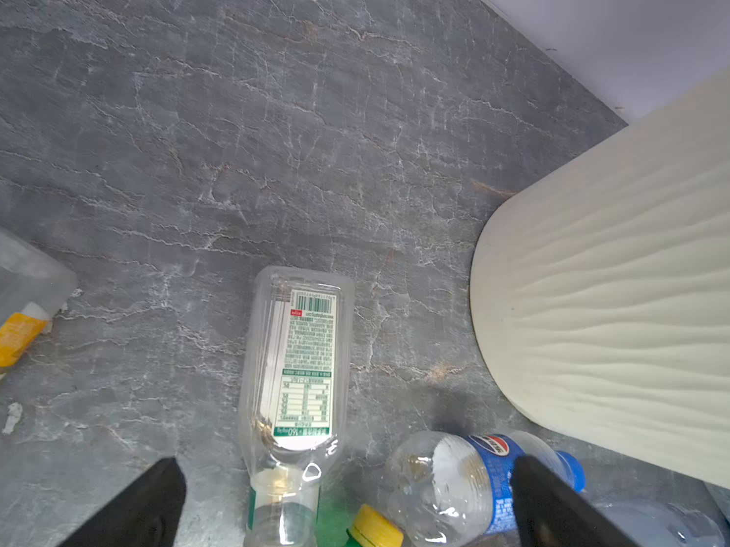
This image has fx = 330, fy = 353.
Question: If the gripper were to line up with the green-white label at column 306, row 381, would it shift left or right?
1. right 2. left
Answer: 2. left

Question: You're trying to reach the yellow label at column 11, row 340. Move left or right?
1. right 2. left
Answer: 2. left

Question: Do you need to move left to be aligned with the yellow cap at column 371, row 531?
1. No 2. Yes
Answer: 1. No

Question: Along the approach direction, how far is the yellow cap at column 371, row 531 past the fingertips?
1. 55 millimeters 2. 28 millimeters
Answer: 1. 55 millimeters

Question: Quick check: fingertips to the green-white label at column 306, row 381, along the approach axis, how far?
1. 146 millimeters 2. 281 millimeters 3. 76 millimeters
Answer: 3. 76 millimeters

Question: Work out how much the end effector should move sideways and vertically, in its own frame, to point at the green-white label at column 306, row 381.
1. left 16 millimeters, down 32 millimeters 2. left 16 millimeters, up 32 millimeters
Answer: 1. left 16 millimeters, down 32 millimeters

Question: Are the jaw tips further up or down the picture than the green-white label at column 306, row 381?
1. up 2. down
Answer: 2. down

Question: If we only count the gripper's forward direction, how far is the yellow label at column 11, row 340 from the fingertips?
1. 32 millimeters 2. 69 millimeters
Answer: 2. 69 millimeters

